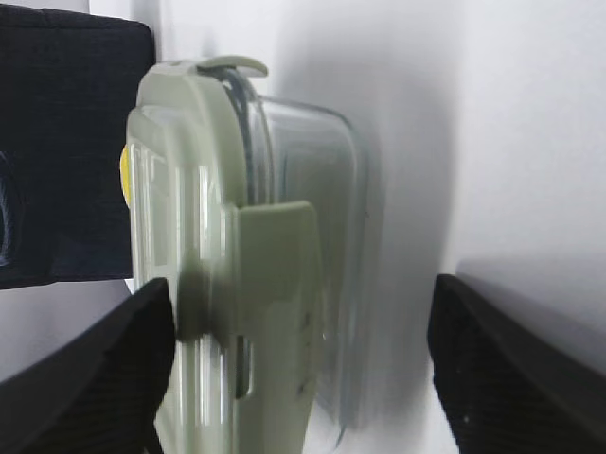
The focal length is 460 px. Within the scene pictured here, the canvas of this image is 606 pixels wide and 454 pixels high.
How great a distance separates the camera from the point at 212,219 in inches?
4.46

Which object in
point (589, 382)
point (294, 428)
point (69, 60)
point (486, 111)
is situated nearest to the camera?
point (589, 382)

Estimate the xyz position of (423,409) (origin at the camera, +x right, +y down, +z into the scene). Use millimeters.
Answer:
(35, 59, 138)

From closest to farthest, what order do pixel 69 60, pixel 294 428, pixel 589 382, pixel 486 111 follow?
1. pixel 589 382
2. pixel 486 111
3. pixel 294 428
4. pixel 69 60

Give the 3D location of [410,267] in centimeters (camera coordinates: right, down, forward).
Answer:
(3.1, 1.7, 13.6)

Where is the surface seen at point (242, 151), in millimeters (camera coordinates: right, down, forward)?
(-15, -14, 112)

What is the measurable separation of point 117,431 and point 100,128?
0.349 m

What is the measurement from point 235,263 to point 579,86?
0.268ft

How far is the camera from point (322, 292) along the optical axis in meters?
0.136

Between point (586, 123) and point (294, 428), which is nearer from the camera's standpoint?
point (586, 123)

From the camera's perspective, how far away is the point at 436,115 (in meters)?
0.121

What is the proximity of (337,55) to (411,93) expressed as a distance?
0.040 metres

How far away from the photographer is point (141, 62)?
394mm

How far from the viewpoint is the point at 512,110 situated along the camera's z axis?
3.97 inches

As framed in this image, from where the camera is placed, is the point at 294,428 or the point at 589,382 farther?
the point at 294,428

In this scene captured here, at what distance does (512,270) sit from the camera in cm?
10.5

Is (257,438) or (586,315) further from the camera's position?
(257,438)

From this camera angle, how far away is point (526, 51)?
0.314ft

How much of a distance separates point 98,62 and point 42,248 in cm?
16.3

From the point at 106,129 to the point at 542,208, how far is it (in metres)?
0.370

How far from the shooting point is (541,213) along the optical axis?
0.320 feet

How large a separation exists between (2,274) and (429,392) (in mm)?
391

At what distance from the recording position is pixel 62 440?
66 millimetres
